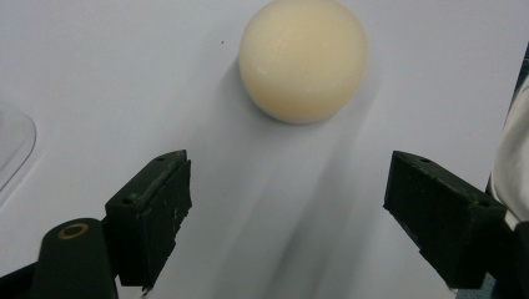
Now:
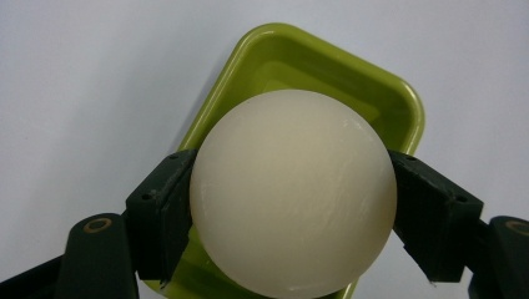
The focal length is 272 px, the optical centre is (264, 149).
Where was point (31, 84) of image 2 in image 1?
out of view
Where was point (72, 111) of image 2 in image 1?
out of view
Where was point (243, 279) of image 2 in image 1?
out of view
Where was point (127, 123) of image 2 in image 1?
out of view
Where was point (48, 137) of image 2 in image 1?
out of view
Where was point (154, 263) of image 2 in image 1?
on the gripper
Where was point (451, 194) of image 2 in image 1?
on the gripper
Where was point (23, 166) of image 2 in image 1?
out of view
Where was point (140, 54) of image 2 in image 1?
out of view
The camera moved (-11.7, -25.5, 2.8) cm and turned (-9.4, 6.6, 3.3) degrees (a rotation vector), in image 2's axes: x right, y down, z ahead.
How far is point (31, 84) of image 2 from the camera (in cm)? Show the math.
In image 1: out of view, so can't triangulate
Estimated depth ≈ 15.7 cm
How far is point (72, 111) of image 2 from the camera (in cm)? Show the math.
In image 1: out of view, so can't triangulate
Estimated depth ≈ 15.5 cm
